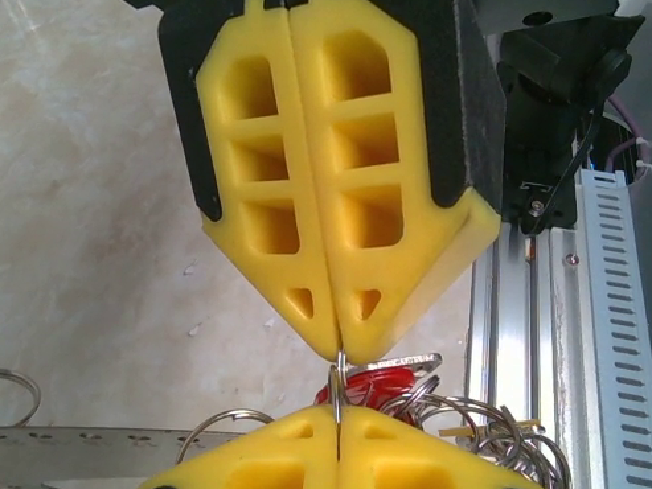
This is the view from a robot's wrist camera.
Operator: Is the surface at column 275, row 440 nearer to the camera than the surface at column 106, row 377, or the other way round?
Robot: The surface at column 275, row 440.
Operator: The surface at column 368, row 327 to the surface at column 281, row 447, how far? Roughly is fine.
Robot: 1 inch.
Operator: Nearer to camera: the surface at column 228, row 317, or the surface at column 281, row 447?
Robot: The surface at column 281, row 447.
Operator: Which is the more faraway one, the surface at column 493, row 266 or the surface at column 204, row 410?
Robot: The surface at column 493, row 266.
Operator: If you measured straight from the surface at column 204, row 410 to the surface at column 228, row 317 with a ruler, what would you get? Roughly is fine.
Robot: 3 inches.
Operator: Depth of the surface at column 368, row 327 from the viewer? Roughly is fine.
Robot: 4 inches.
